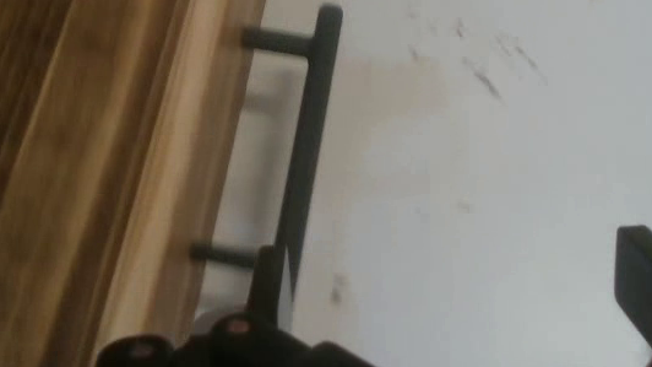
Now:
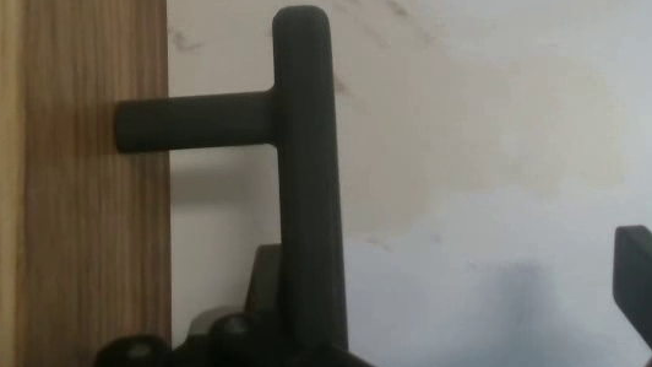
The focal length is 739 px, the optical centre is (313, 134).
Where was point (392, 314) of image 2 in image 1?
[509, 209]
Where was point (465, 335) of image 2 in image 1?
[546, 227]
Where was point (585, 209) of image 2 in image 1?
[618, 179]
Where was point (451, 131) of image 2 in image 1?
[553, 128]
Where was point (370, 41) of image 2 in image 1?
[517, 76]
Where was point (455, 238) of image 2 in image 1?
[548, 179]
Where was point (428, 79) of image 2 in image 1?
[544, 100]
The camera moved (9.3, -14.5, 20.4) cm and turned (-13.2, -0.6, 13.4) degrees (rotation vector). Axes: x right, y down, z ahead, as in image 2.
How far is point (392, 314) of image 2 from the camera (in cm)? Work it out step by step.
Same point in image 1: (509, 209)
Lens distortion: small
Corrected for the turn = (509, 209) rotated by (13.2, 0.6, -13.4) degrees = (512, -10)
Shift in y = -10 - 314 = -324 px
Pixels from centre = -10 - 134 = -144 px
Depth = (focal length · move down - pixels from centre · move ahead) / shift = (739 · (-14.5) - (-144) · 20.4) / (-324) = (-10715.5 - (-2937.6)) / (-324) = -7777.9 / (-324) = 24.0 cm
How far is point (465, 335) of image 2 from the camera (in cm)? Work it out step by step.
Same point in image 1: (546, 227)
Lens distortion: small
Corrected for the turn = (546, 227) rotated by (13.2, 0.6, -13.4) degrees = (551, -1)
Shift in y = -1 - 335 = -336 px
Pixels from centre = -1 - 134 = -135 px
Depth = (focal length · move down - pixels from centre · move ahead) / shift = (739 · (-14.5) - (-135) · 20.4) / (-336) = (-10715.5 - (-2754)) / (-336) = -7961.5 / (-336) = 23.7 cm
